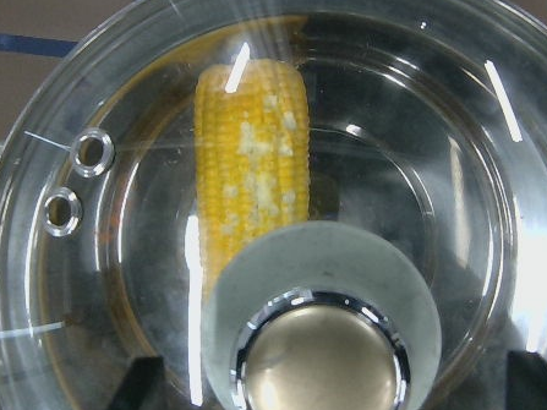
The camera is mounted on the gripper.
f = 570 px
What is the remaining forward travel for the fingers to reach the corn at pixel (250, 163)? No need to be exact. The corn at pixel (250, 163): 7 centimeters.
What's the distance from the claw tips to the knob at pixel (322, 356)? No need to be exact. 2 centimeters, roughly.
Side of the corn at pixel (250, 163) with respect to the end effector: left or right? left
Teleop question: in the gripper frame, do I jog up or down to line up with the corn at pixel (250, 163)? Move up.
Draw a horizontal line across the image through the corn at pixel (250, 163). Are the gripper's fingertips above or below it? The gripper's fingertips appear below the corn at pixel (250, 163) in the image.
